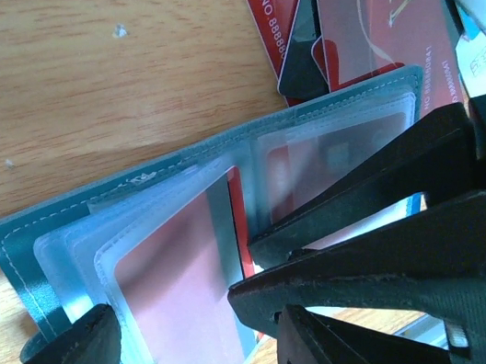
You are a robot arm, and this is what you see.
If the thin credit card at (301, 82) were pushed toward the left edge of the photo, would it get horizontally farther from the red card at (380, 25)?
yes
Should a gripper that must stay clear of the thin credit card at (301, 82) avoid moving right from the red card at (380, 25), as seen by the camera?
no
